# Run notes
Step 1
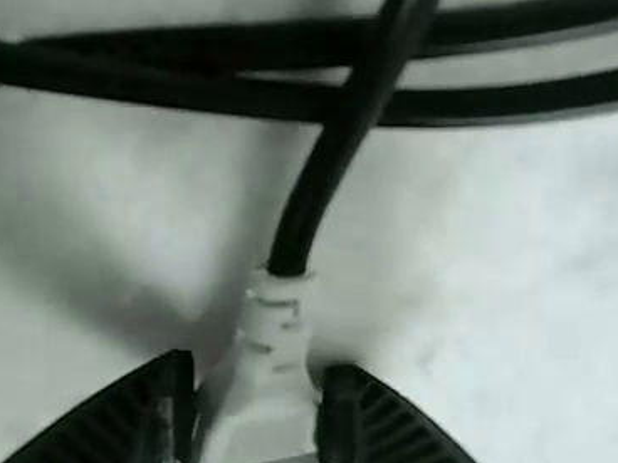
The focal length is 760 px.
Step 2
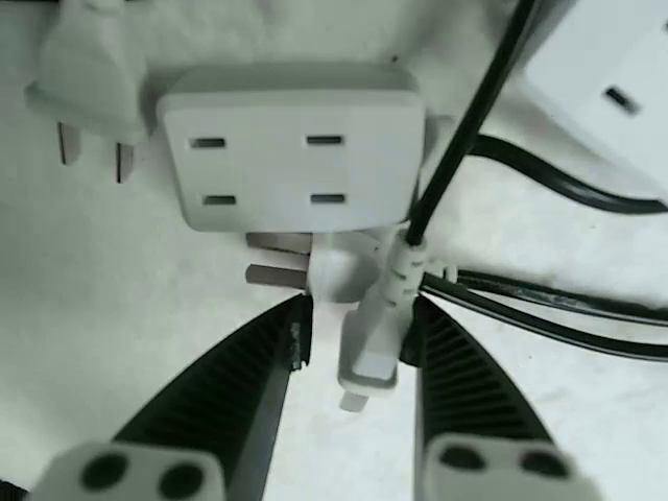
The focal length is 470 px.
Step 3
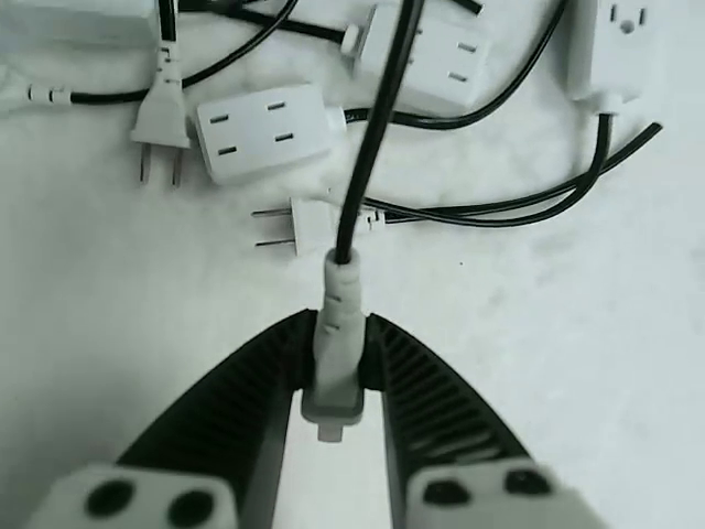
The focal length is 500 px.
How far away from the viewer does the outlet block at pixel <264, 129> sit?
The scene depth at the outlet block at pixel <264, 129> is 7.4 inches.
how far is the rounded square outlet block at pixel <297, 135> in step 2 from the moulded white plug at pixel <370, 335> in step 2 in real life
The Euclidean distance from the moulded white plug at pixel <370, 335> in step 2 to the rounded square outlet block at pixel <297, 135> in step 2 measures 1.9 inches.
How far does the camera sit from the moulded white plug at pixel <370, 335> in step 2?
The z-distance from the camera to the moulded white plug at pixel <370, 335> in step 2 is 4.3 inches.
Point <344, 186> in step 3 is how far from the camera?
Point <344, 186> in step 3 lies at roughly 8.1 inches from the camera.
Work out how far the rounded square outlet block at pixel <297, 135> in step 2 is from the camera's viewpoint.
The rounded square outlet block at pixel <297, 135> in step 2 appears at a camera distance of 3.5 inches.
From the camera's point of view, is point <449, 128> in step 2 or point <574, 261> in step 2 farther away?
For point <574, 261> in step 2 versus point <449, 128> in step 2, the deeper object is point <574, 261> in step 2.
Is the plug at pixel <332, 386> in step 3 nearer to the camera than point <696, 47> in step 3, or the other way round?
Weighing point <696, 47> in step 3 against the plug at pixel <332, 386> in step 3 for camera distance, the nearer is the plug at pixel <332, 386> in step 3.
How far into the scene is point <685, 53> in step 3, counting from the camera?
The z-distance from the camera to point <685, 53> in step 3 is 8.7 inches.
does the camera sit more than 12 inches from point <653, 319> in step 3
no
